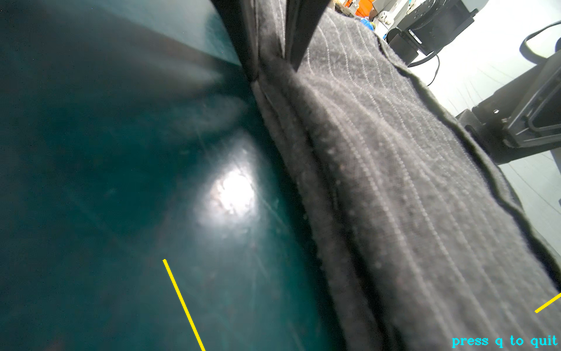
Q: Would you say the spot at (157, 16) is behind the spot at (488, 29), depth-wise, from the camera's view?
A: No.
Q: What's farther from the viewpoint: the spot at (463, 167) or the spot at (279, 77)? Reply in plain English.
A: The spot at (463, 167) sits farther back.
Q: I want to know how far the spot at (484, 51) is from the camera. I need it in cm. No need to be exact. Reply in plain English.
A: 55 cm, roughly.
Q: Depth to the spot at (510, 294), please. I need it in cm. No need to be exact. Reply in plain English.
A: About 6 cm.
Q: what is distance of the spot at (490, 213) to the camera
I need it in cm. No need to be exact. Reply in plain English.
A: Around 8 cm.
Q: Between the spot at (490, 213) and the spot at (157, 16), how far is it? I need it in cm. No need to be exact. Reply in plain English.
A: roughly 15 cm
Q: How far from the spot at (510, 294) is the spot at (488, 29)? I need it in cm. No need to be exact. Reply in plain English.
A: The distance is about 85 cm.
